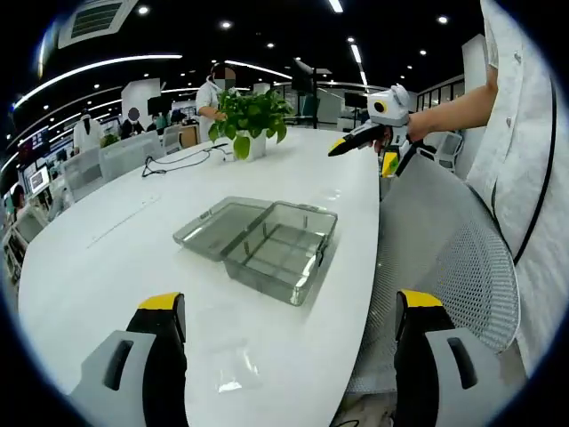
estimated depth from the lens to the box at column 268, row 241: 0.31 metres
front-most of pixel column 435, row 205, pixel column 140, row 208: pixel column 435, row 205
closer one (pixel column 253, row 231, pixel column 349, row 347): pixel column 349, row 347
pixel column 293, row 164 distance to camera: 0.69 metres
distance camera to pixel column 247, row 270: 0.20 metres
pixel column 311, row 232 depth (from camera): 0.33 metres
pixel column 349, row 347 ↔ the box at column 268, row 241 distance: 0.21 metres
